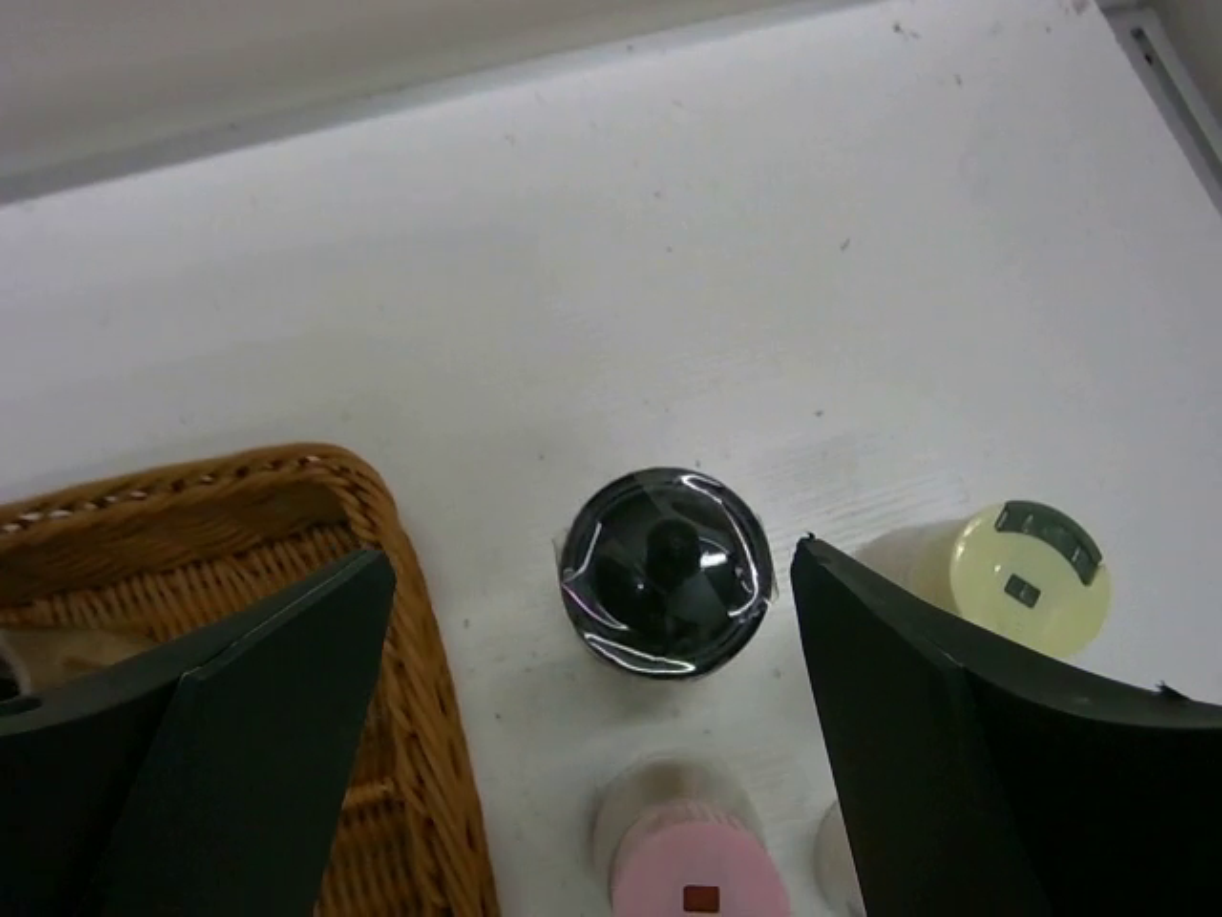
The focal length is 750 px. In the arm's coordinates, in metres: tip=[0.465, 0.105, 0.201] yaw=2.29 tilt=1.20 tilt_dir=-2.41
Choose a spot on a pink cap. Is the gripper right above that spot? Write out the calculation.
Pink cap: at (690, 860)
Spot straight below the gripper: (606, 610)
Error right in the picture ≈ 0.021 m
Error up in the picture ≈ -0.065 m
Picture right, in the arm's axes = (cos(yaw), sin(yaw)) = (cos(2.29), sin(2.29)) = (-0.659, 0.752)
Picture up, in the arm's axes = (-sin(yaw), cos(yaw)) = (-0.752, -0.659)
Move = error right * picture right + error up * picture up = 0.021 * (-0.659, 0.752) + (-0.065) * (-0.752, -0.659) = (0.035, 0.059) m
Goal = tip + move = (0.465, 0.105) + (0.035, 0.059) = (0.500, 0.164) m
Length of the move = sqrt(0.035^2 + 0.059^2) = 0.069 m
Lined up (within 0.02 m)? 0.069 >= 0.02, so no
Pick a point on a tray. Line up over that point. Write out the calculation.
Tray: at (159, 553)
Spot straight below the gripper: (606, 610)
Error right in the picture ≈ -0.186 m
Error up in the picture ≈ 0.037 m
Picture right, in the arm's axes = (cos(yaw), sin(yaw)) = (cos(2.29), sin(2.29)) = (-0.659, 0.752)
Picture up, in the arm's axes = (-sin(yaw), cos(yaw)) = (-0.752, -0.659)
Move = error right * picture right + error up * picture up = -0.186 * (-0.659, 0.752) + 0.037 * (-0.752, -0.659) = (0.095, -0.164) m
Goal = tip + move = (0.465, 0.105) + (0.095, -0.164) = (0.560, -0.059) m
Length of the move = sqrt(0.095^2 + (-0.164)^2) = 0.190 m
Lined up to begin with (within 0.02 m)? 0.190 >= 0.02, so no
